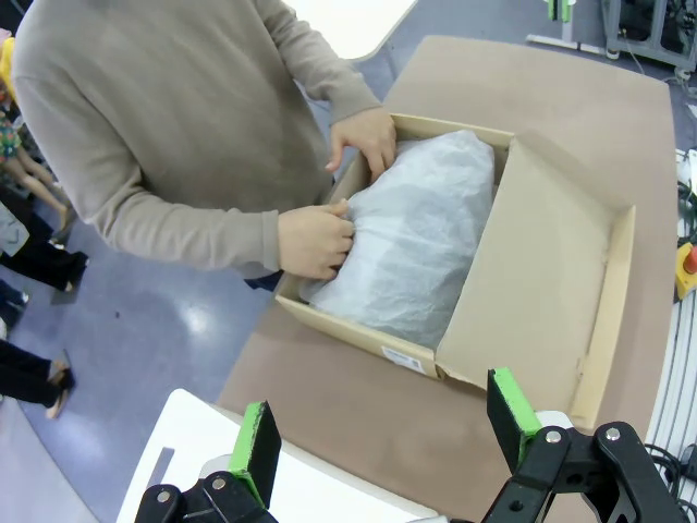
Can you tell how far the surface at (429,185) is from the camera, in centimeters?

Roughly 49 centimeters from the viewpoint.

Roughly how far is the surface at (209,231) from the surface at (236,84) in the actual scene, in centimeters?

Just about 24 centimeters.

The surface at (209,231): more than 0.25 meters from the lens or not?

Yes

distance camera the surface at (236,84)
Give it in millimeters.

534 millimeters.

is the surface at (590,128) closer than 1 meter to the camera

Yes

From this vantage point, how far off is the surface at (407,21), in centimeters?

235 centimeters from the camera.

